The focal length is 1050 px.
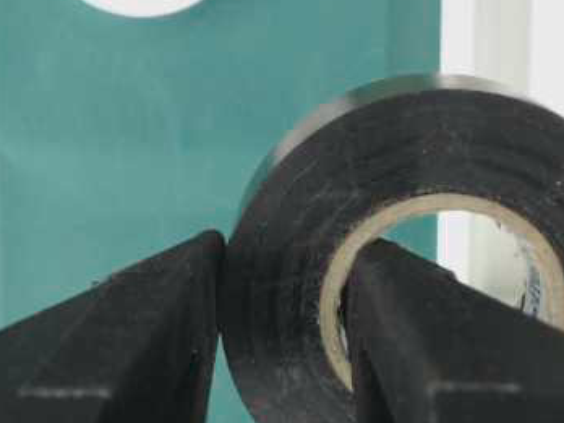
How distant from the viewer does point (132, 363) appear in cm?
9.9

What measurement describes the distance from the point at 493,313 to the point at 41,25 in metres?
0.295

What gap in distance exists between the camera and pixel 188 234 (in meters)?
0.394

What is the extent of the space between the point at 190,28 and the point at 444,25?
92 mm

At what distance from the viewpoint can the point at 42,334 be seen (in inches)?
4.10

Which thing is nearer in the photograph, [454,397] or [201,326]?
[454,397]

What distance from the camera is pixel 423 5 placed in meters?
0.380

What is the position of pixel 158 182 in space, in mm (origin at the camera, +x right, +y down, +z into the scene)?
(-46, -11, 389)

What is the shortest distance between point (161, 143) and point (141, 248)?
0.041 m

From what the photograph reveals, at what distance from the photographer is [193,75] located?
0.381 meters

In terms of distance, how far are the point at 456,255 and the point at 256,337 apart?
0.701 feet

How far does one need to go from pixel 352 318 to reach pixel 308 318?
1.9 cm

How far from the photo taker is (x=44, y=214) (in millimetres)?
389

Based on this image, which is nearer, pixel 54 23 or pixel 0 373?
pixel 0 373

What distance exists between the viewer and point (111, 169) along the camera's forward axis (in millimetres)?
387

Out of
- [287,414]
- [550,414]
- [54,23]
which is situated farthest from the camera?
[54,23]

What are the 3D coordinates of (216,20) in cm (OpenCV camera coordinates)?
(-2.3, -6.8, 37.7)

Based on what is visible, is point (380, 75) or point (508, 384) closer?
point (508, 384)

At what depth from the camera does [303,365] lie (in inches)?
6.17

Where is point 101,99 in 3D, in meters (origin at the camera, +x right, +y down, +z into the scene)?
(-0.065, -0.040, 0.381)

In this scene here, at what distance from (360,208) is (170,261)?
32mm

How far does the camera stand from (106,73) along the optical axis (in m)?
0.379

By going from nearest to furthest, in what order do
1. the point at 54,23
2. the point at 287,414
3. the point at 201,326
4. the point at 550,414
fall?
the point at 550,414, the point at 201,326, the point at 287,414, the point at 54,23
